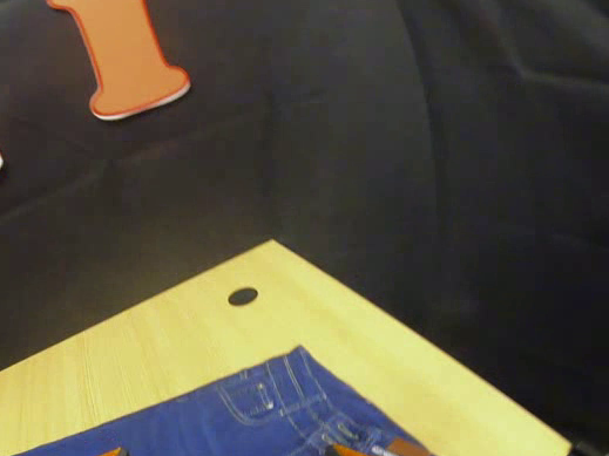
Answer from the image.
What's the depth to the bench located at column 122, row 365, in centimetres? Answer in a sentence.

The bench located at column 122, row 365 is at a depth of 49.6 cm.

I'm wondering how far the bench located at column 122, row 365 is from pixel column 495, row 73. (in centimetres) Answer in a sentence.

Measured in 3D, the distance from pixel column 495, row 73 to the bench located at column 122, row 365 is 86.7 cm.

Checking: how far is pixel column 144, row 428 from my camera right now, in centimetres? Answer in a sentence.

Seen from the camera, pixel column 144, row 428 lies at a depth of 36.7 cm.

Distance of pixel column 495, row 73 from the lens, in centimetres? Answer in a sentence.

Relative to the camera, pixel column 495, row 73 sits at a depth of 57.5 cm.

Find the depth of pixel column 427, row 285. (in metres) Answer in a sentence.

Pixel column 427, row 285 appears at a camera distance of 0.864 m.

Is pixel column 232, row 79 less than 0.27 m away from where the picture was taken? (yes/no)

No.

